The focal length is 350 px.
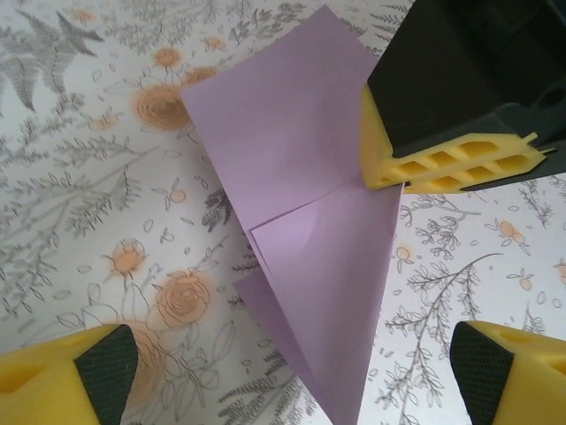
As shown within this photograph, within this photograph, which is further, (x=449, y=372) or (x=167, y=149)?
(x=167, y=149)

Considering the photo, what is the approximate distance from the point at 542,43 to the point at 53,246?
22.0cm

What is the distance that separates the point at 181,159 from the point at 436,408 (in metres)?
0.208

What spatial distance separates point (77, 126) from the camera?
0.225m

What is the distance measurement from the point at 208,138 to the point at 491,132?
0.458ft

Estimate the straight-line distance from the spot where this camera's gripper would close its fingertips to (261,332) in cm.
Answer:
9.4

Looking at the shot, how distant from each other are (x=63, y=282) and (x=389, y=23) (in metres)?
0.390

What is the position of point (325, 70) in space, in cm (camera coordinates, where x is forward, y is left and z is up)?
(18.5, -2.1, 7.7)

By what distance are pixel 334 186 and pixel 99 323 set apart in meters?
0.133

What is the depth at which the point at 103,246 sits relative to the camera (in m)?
0.188

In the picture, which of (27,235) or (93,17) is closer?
(27,235)

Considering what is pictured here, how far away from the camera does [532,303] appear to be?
22.6cm

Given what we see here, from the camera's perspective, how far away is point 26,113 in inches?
8.75

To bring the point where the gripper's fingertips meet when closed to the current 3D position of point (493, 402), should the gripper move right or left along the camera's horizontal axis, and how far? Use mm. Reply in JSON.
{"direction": "right", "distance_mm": 45}

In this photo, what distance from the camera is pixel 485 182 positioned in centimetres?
12.9

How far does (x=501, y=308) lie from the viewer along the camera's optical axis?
0.718ft

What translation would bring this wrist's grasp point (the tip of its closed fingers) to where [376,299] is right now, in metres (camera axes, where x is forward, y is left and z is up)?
(0.041, -0.034, 0.000)

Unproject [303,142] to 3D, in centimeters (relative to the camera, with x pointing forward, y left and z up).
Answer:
(17.5, -0.9, 3.6)

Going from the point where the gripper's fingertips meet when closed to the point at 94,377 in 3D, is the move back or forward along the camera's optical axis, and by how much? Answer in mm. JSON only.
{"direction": "back", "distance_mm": 18}

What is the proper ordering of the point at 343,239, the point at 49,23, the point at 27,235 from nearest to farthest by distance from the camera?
the point at 343,239 → the point at 27,235 → the point at 49,23

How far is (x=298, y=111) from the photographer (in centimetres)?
18.2

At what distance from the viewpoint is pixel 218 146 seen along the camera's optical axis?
18.7 cm

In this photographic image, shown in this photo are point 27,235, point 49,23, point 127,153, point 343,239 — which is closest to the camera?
point 343,239

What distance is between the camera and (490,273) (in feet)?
0.759

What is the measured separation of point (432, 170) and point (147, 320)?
0.150 metres

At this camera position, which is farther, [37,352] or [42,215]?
[42,215]

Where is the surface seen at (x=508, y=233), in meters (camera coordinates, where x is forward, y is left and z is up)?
(0.254, -0.166, -0.015)
